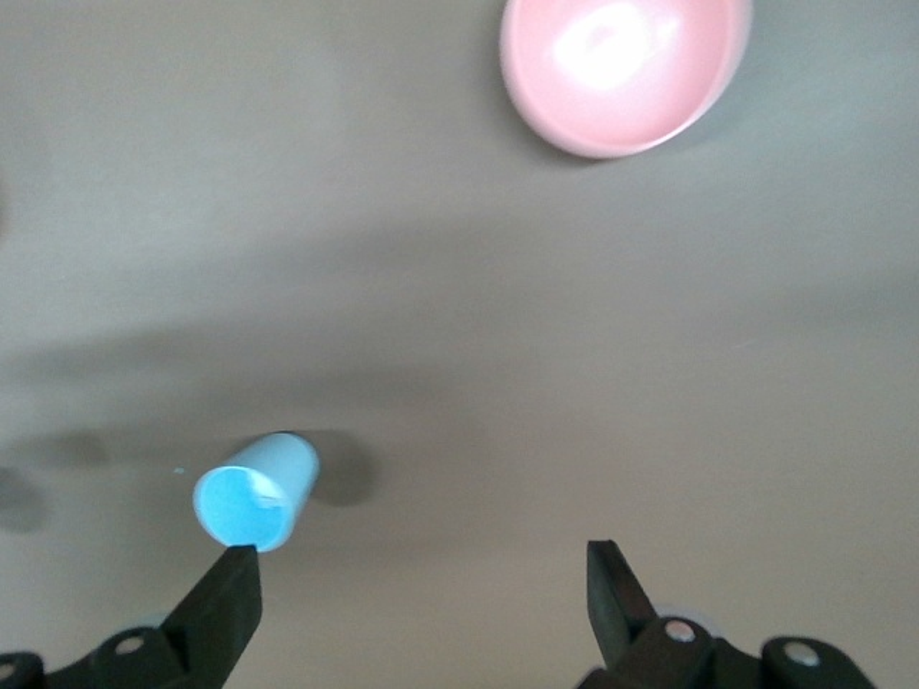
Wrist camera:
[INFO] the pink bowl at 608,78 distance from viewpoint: 14.4 inches
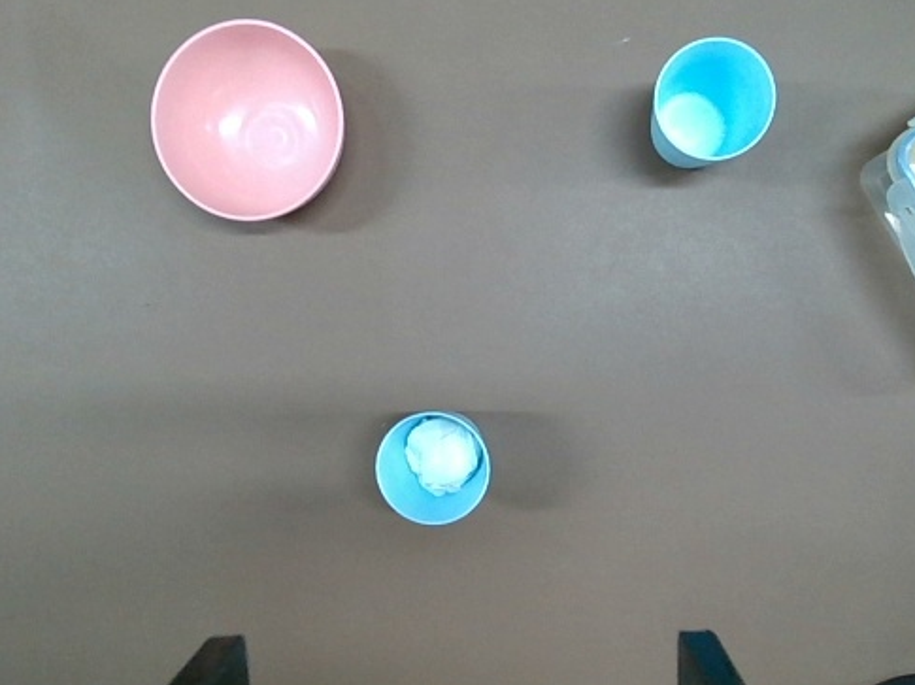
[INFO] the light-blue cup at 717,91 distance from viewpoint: 20.3 inches
